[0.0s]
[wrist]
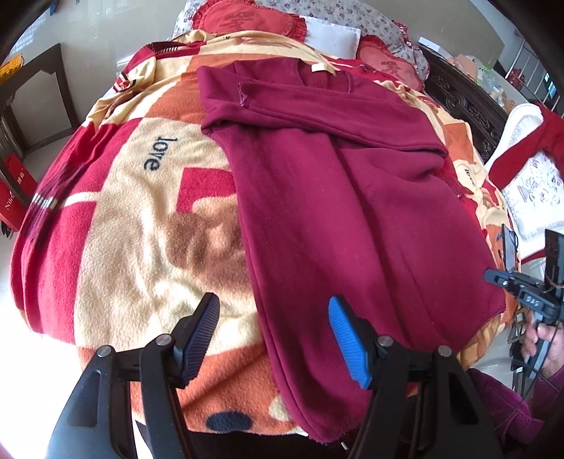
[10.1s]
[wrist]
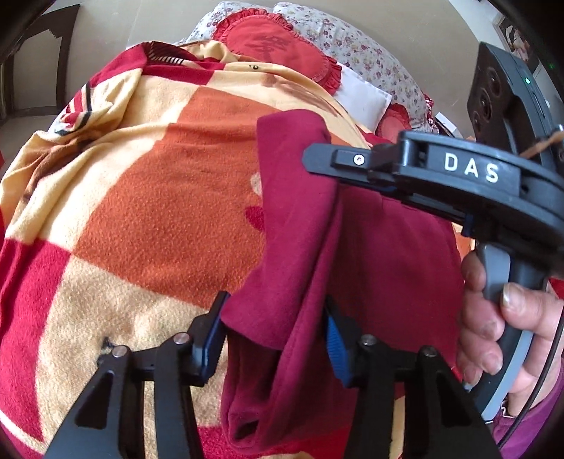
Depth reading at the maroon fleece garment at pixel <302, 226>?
10.6 centimetres
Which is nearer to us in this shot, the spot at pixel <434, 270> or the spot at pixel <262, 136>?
The spot at pixel <262, 136>
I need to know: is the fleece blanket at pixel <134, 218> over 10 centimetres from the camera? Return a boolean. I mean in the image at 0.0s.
True
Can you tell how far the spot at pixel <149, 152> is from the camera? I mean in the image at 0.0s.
18.9 centimetres
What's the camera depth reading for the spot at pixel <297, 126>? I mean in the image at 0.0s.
23.8 centimetres
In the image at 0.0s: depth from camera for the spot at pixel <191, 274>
15.4 centimetres
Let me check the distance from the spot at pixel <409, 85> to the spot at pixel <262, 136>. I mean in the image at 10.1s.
104.9 centimetres
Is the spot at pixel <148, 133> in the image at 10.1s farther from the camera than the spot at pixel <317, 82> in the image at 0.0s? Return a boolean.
False
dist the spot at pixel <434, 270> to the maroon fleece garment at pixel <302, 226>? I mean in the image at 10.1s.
22.4 centimetres
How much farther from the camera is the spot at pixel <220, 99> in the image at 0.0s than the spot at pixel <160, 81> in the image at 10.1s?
4.7 centimetres
